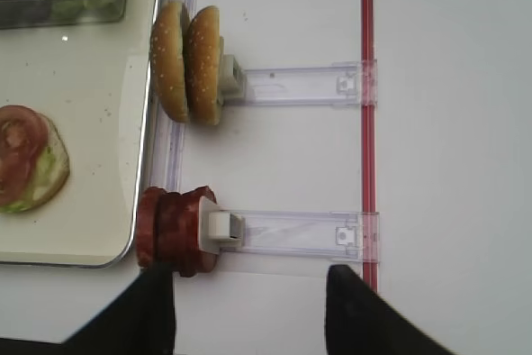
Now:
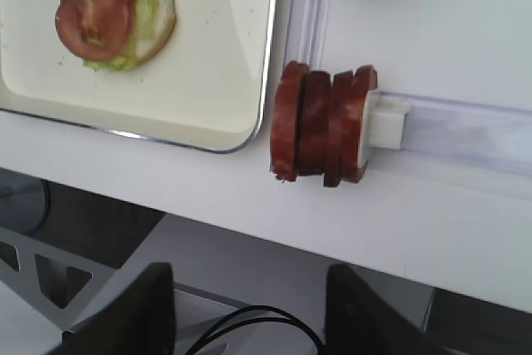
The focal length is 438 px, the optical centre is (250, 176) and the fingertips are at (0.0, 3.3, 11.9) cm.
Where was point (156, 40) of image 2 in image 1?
[50, 186]
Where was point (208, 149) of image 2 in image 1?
[87, 265]
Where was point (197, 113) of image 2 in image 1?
[81, 243]
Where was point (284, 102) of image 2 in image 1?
[144, 208]
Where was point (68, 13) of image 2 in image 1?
out of view
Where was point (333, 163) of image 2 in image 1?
[182, 250]
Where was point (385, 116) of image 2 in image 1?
[217, 214]
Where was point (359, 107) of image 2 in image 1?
[196, 205]
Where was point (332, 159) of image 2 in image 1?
[181, 246]
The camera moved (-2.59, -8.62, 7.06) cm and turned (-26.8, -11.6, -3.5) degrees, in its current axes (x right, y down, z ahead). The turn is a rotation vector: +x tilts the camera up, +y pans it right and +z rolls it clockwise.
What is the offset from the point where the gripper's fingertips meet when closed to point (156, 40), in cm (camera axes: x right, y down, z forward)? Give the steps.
In image 1: (50, 186)
Lens distortion: small
Without the rotation = (50, 186) rotated by (26.8, 11.6, 3.5) degrees = (141, -37)
Shift in y = -37 − 40 = -77 px
Pixels from centre = -37 − 176 = -213 px
Depth = (focal length × move down − pixels from centre × move ahead) / shift = (438 × (-8.62) − (-213) × 7.06) / (-77) = (-3775.56 − (-1503.78)) / (-77) = -2271.78 / (-77) = 29.5 cm
Right of the camera = (x − centre x) × depth / focal length = (156 − 250) × 29.5 / 438 = -6.3 cm
Down from the camera = (y − centre y) × depth / focal length = (40 − 176) × 29.5 / 438 = -9.2 cm
Offset = (right, down, depth) − fingertips = (-6.3, -9.2, 29.5) − (0.0, 3.3, 11.9) = (-6.3, -12.5, 17.6) cm
Would closing now pinch that exact spot? no
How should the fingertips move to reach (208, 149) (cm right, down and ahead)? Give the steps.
In image 1: (87, 265)
Lens distortion: small
Without the rotation = (87, 265) rotated by (26.8, 11.6, 3.5) degrees = (183, 49)
Shift in y = 49 − 149 = -100 px
Pixels from centre = 49 − 176 = -127 px
Depth = (focal length × move down − pixels from centre × move ahead) / shift = (438 × (-8.62) − (-127) × 7.06) / (-100) = (-3775.56 − (-896.62)) / (-100) = -2878.94 / (-100) = 28.8 cm
Right of the camera = (x − centre x) × depth / focal length = (208 − 250) × 28.8 / 438 = -2.8 cm
Down from the camera = (y − centre y) × depth / focal length = (149 − 176) × 28.8 / 438 = -1.8 cm
Offset = (right, down, depth) − fingertips = (-2.8, -1.8, 28.8) − (0.0, 3.3, 11.9) = (-2.8, -5.1, 16.9) cm
Would closing now pinch that exact spot? no
